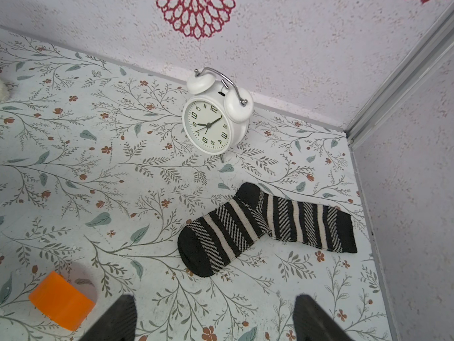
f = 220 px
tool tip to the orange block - 233 millimetres.
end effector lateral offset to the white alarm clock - 1 millimetre left.
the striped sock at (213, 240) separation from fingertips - 244 millimetres.
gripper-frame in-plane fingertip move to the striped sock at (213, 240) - Move 3 millimetres left and 137 millimetres down.
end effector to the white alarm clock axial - 311 millimetres.
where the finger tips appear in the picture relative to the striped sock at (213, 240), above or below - Below.
